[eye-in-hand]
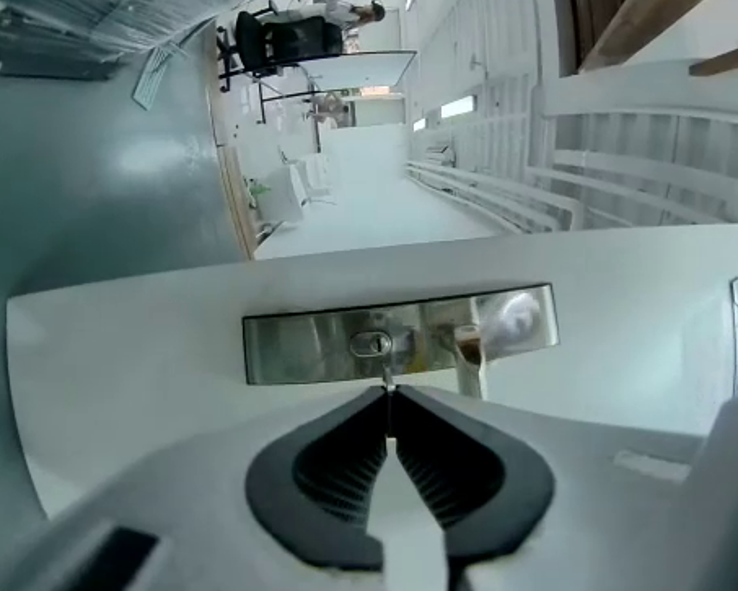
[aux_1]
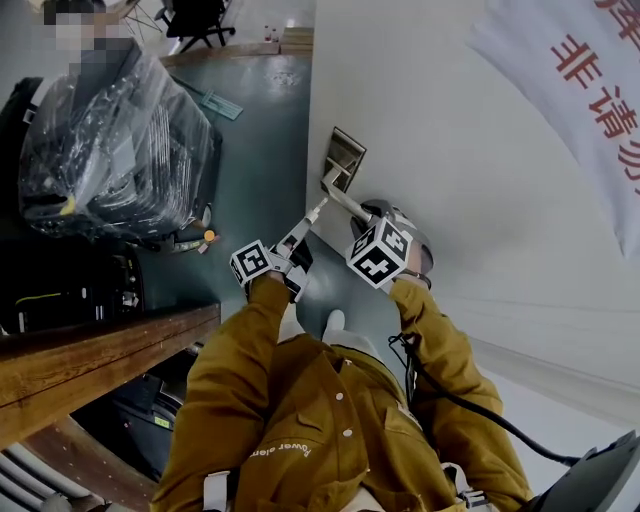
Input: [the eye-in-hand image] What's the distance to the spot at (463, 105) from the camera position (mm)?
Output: 2491 millimetres
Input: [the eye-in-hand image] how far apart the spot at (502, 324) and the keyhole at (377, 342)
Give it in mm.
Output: 125 millimetres
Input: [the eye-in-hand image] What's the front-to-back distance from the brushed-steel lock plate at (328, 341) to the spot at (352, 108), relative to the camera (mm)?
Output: 3480 millimetres
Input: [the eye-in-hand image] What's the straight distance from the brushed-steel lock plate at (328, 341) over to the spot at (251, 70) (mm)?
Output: 2387 millimetres
